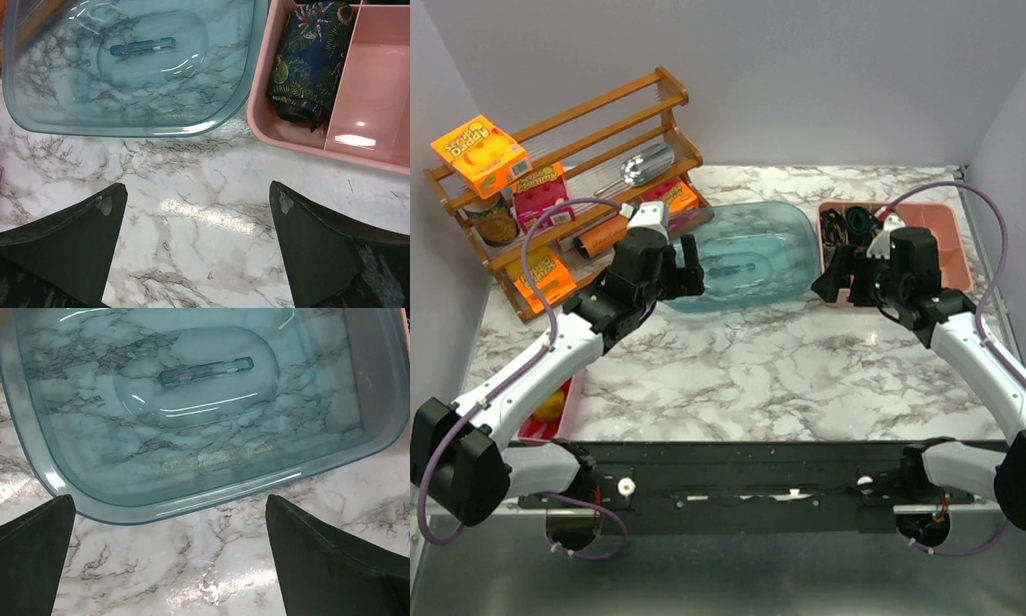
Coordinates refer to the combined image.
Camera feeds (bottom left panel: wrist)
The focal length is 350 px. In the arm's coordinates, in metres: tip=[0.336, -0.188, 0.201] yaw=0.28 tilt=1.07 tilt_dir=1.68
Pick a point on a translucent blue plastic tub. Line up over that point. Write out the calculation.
Translucent blue plastic tub: at (189, 457)
Spot straight below the gripper: (131, 511)
Offset right in the picture ≈ 0.068 m
Offset up in the picture ≈ 0.056 m
Picture right, in the arm's axes = (cos(yaw), sin(yaw)) = (cos(0.28), sin(0.28)) = (0.961, 0.276)
Picture up, in the arm's axes = (-sin(yaw), cos(yaw)) = (-0.276, 0.961)
Move = offset right · picture right + offset up · picture up = 0.068 · (0.961, 0.276) + 0.056 · (-0.276, 0.961) = (0.050, 0.073) m
Target = tip + move = (0.336, -0.188) + (0.050, 0.073) = (0.386, -0.115) m
Distance to move = √(0.050² + 0.073²) = 0.088 m
Lined up to begin with (within 0.02 m)? 0.088 ≥ 0.02, so no
